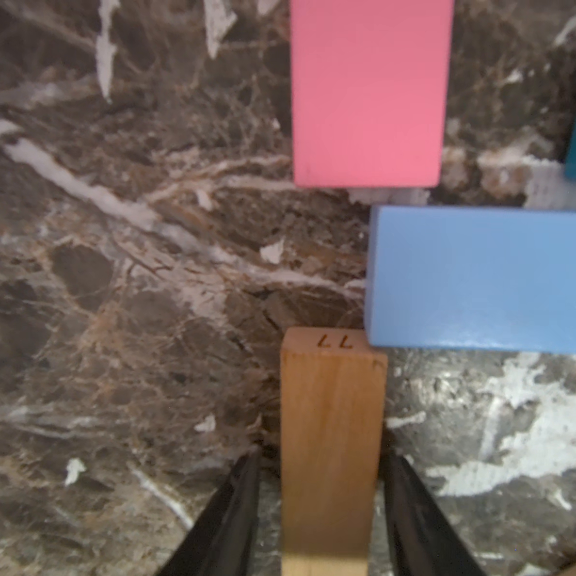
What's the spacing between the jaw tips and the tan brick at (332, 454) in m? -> 0.020
